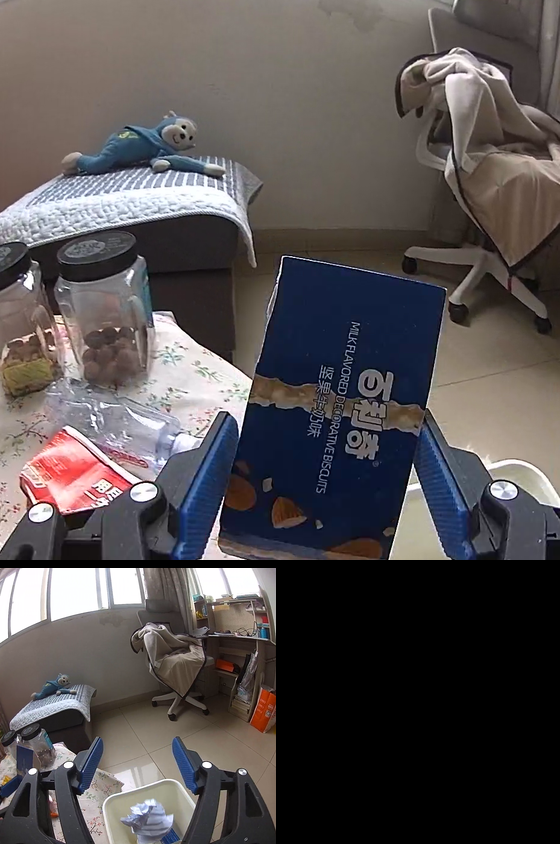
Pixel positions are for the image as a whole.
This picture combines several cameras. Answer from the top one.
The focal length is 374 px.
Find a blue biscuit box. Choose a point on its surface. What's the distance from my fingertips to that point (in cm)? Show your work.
Where the fingertips would meet: pixel (323, 425), depth ≈ 13.1 cm
Blue biscuit box: pixel (338, 412), depth ≈ 10.6 cm
Ahead = object depth - fingertip depth = 10.6 - 13.1 = -2.5 cm
Right of the fingertips ≈ 0.4 cm
Down from the fingertips ≈ -1.0 cm
Straight-line distance = √(ahead² + right² + down²) = √((-2.5)² + 0.4² + (-1.0)²) = 2.7 cm
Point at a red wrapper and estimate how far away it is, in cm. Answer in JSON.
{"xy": [76, 475], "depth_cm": 24.6}
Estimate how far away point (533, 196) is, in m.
0.762
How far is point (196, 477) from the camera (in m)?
0.082
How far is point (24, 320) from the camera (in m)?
0.308
